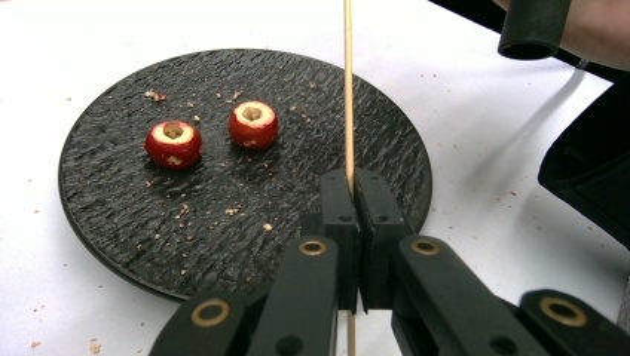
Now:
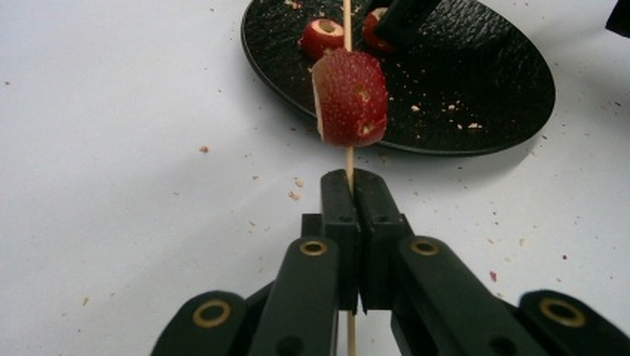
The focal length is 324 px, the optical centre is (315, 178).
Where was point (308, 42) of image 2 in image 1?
[149, 151]
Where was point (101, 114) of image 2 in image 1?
out of view
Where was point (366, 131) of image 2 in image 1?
moved
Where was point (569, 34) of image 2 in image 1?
[473, 110]
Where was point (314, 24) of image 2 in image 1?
[157, 129]
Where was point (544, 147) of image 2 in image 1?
hidden
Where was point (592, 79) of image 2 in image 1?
[489, 163]
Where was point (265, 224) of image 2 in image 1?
out of view
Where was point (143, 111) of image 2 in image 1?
out of view
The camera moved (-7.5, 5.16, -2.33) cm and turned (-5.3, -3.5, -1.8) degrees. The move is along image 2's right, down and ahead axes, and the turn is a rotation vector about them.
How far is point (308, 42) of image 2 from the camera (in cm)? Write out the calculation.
Match in image 1: (149, 151)
Lens distortion: small
With the camera's turn undone = (149, 151) rotated by (5.3, 3.5, 1.8) degrees = (173, 117)
Parallax in x = 173 - 308 = -135 px
Pixels from centre = 173 - 315 = -142 px
Depth = (focal length * move right - pixels from centre * move ahead) / parallax = (324 * (-7.5) - (-142) * (-2.33)) / (-135) = (-2430 - 330.86) / (-135) = -2760.86 / (-135) = 20.5 cm
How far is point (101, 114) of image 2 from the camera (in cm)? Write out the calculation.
Match in image 1: out of view, so can't triangulate
Depth ≈ 17.6 cm
